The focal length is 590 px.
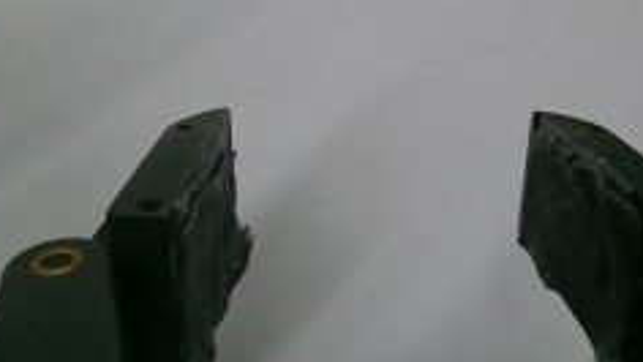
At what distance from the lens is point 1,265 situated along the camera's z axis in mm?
120

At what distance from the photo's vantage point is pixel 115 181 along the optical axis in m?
0.132

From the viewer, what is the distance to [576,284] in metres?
0.084

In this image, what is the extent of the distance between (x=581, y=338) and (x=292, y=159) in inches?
3.14

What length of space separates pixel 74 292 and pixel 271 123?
88 mm

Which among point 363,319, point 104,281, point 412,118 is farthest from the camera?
point 412,118

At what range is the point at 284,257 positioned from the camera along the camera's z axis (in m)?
0.133

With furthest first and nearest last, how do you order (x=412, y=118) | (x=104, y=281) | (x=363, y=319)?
(x=412, y=118) → (x=363, y=319) → (x=104, y=281)

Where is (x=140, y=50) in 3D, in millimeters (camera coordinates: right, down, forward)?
(-46, -33, 147)

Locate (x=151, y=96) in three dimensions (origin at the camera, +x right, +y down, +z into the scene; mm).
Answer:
(-41, -21, 143)

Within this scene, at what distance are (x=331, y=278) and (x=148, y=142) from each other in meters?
0.053

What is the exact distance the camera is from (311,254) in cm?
13.5

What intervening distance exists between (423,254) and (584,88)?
0.253 ft

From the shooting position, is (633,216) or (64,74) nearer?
(633,216)

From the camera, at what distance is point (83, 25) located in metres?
0.147

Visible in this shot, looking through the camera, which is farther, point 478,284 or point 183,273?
point 478,284

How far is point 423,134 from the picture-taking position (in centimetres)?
15.4

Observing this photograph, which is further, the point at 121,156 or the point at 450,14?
the point at 450,14

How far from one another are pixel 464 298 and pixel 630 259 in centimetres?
6.8

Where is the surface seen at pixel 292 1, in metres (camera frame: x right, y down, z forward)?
(-0.008, -0.051, 0.164)

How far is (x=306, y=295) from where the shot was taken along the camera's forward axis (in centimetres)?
13.1

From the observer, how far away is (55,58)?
5.58 inches

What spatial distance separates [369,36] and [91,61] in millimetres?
74
